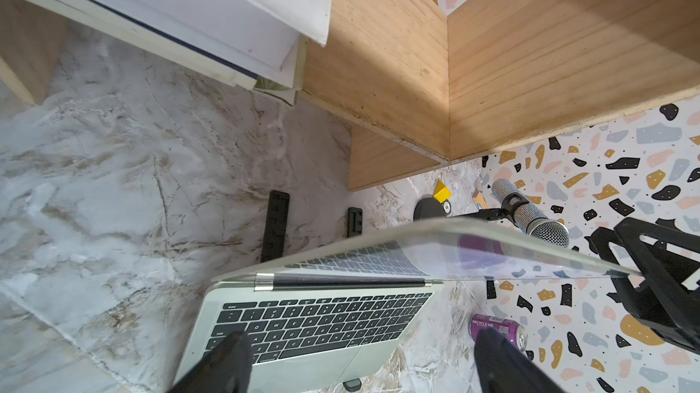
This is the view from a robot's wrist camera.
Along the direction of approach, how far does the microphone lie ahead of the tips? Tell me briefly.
Around 0.253 m to go.
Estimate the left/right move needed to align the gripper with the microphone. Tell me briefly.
Around 0.240 m to the right.
